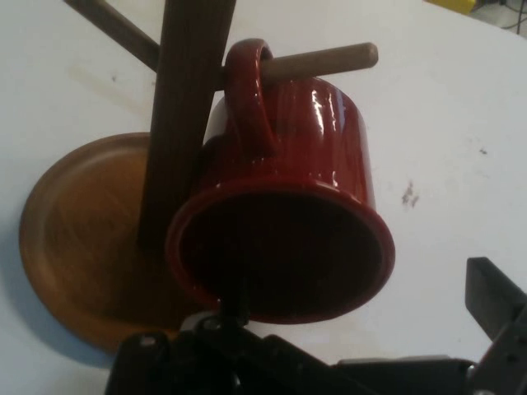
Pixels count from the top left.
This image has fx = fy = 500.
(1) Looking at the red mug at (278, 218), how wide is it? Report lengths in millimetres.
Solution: 84 millimetres
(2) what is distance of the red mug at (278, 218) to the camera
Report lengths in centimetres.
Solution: 26.5 centimetres
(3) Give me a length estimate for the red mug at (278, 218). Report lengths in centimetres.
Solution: 12.2 centimetres
